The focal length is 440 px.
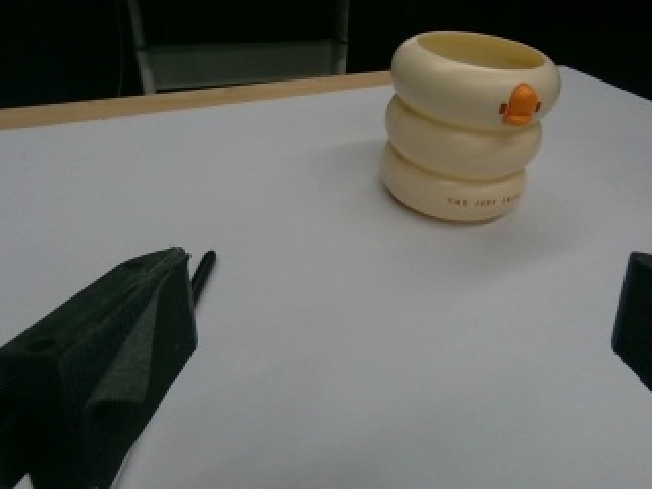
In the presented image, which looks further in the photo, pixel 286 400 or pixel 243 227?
pixel 243 227

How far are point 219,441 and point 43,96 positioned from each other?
1.615 metres

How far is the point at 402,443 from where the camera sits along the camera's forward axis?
17.1 centimetres

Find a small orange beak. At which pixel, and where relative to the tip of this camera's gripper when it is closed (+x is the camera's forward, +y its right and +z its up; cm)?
(518, 102), offset (11.5, 8.4, 8.3)

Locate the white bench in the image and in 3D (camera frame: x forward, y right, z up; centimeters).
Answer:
(337,306), at (22.7, 0.6, -3.2)

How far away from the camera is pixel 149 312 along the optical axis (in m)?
0.076

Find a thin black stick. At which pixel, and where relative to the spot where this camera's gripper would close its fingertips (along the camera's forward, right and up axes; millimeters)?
[204,272], offset (126, -82, -7)

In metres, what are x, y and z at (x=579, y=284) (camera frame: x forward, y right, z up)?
(0.248, 0.149, -0.023)

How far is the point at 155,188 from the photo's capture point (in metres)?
0.303

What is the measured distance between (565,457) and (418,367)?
6.8 centimetres

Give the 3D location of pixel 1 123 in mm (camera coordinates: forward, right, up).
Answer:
(381, -265, 99)

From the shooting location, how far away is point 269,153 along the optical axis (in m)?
0.351

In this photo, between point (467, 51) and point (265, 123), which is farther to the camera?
point (265, 123)

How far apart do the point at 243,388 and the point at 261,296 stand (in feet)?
0.175

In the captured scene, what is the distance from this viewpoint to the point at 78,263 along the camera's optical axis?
9.50 inches

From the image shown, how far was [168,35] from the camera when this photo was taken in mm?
1509

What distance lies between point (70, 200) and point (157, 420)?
17.3 cm

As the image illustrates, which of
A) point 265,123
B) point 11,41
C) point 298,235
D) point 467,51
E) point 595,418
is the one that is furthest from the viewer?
point 11,41

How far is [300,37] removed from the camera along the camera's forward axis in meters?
1.693

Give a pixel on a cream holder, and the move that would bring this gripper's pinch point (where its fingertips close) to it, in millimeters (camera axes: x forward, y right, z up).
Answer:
(471, 123), offset (127, 62, 75)

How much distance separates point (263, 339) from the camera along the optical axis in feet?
0.686
